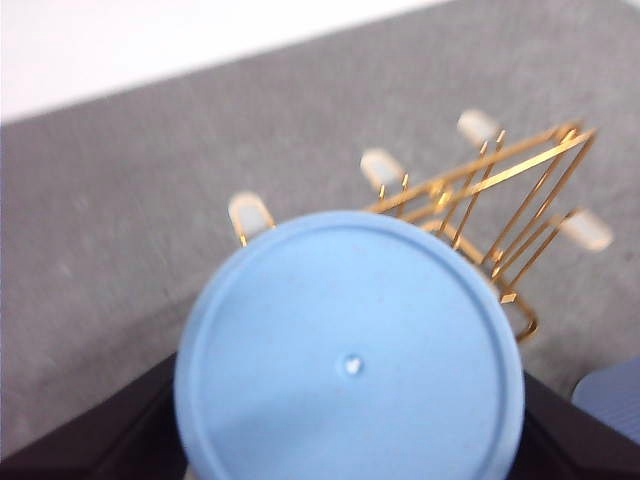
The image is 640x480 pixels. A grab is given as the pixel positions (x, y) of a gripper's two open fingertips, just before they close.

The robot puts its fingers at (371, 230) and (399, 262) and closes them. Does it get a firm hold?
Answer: No

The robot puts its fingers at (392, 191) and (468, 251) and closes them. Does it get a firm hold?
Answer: Yes

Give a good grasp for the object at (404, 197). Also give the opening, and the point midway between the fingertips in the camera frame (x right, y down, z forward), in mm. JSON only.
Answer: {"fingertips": [[426, 179], [481, 236]], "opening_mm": 48, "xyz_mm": [67, -18, 256]}

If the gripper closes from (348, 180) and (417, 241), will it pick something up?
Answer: No

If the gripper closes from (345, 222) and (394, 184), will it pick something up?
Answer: Yes

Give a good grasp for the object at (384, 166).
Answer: [[348, 218], [395, 188]]

